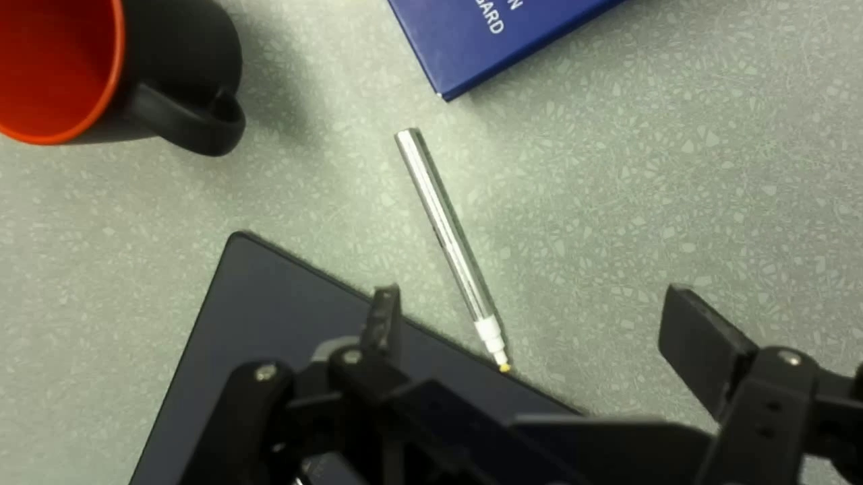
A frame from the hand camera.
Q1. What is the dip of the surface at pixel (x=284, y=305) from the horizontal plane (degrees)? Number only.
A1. 3

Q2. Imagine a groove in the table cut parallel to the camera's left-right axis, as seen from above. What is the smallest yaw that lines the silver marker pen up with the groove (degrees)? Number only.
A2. 65

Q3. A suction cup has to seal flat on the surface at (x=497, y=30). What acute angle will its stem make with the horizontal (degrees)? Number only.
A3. 89

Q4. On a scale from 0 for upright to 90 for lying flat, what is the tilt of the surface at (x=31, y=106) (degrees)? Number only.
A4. 4

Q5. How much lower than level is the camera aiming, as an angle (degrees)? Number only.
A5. 72

